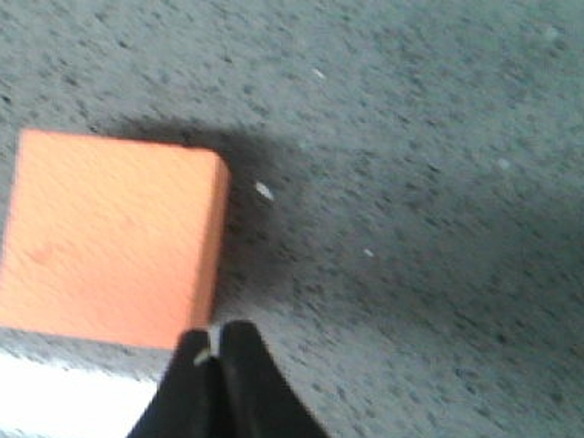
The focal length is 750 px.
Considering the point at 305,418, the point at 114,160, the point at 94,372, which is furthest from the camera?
the point at 94,372

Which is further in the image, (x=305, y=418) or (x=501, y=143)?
(x=501, y=143)

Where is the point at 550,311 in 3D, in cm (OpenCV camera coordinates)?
(9.1, 3.2, 28.2)

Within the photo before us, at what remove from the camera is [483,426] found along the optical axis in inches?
11.01

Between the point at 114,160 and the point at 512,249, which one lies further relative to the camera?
the point at 512,249

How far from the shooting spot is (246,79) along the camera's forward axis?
285 millimetres

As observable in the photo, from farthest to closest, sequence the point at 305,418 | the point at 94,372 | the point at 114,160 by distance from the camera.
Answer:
the point at 94,372 → the point at 114,160 → the point at 305,418

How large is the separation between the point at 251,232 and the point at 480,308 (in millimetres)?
86

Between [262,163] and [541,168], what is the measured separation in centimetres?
10.1

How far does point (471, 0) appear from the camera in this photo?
0.945 ft

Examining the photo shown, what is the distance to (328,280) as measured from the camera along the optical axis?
0.281 metres

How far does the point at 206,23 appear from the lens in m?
0.286

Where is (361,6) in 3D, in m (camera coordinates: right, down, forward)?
(0.026, -0.080, 0.287)

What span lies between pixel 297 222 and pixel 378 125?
4.7 cm

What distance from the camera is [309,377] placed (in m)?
0.279

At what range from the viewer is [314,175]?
283mm

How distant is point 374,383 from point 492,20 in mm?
140

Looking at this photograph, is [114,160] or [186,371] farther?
[114,160]

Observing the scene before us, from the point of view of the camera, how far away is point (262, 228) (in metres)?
0.282

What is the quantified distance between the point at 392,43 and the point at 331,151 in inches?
1.84

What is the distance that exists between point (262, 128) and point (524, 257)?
4.14 inches

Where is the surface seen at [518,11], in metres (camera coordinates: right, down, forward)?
(0.083, -0.077, 0.288)

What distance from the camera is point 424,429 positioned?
0.279m
